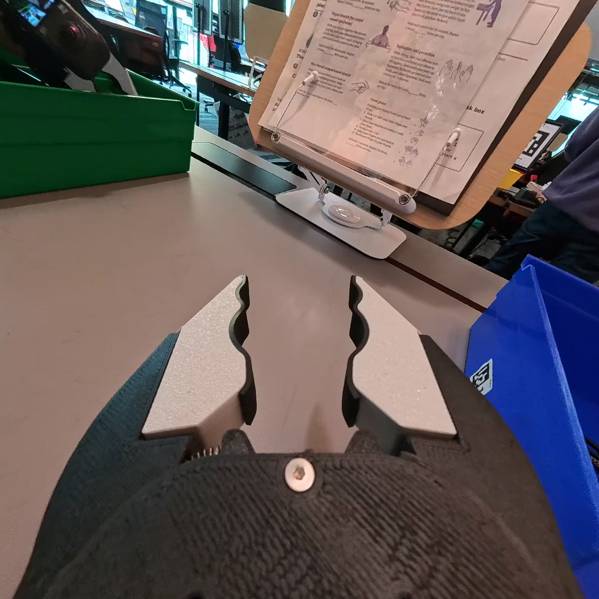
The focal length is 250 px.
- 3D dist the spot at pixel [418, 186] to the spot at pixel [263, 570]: 34.0 centimetres.
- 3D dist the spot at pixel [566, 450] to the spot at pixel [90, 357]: 26.2 centimetres.
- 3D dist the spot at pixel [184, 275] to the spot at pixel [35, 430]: 15.3 centimetres.
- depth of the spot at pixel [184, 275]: 25.4 centimetres.
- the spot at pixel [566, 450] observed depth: 10.2 centimetres.
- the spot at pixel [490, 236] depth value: 195.3 centimetres.
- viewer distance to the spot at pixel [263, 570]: 3.9 centimetres.
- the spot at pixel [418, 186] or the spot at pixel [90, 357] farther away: The spot at pixel [418, 186].
